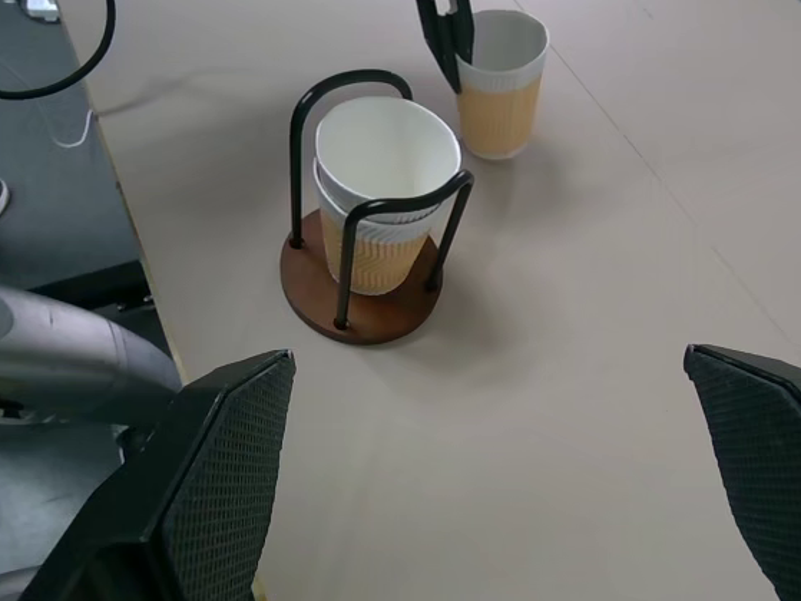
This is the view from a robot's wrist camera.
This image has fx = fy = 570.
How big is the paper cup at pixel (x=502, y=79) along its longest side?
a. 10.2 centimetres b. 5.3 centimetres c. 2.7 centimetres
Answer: a. 10.2 centimetres
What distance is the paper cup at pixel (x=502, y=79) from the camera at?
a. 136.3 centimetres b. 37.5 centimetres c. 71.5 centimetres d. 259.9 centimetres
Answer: b. 37.5 centimetres
